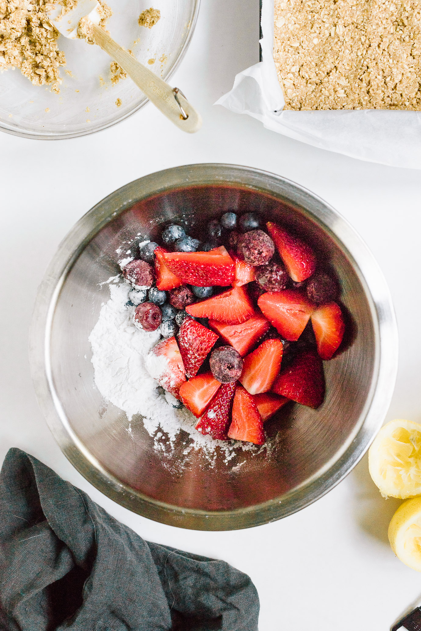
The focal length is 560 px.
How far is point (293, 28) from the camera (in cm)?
37.9
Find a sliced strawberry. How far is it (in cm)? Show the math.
Location: (202, 267)
Endpoints: (165, 263), (235, 271)
Span in the image = sqrt((235 - 165)^2 + (271 - 263)^2) = 70 px
Actual span ≈ 4.5 cm
Depth = focal length * actual span / span in the image = 560 * 4.5 / 70 = 36.0 cm
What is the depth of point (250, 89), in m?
0.372
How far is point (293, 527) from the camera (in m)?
0.415
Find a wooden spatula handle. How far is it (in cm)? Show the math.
Location: (151, 85)
Endpoints: (93, 30), (198, 129)
Span in the image = sqrt((198 - 93)^2 + (129 - 30)^2) = 144 px
Actual span ≈ 8.5 cm
Depth = focal length * actual span / span in the image = 560 * 8.5 / 144 = 33.1 cm
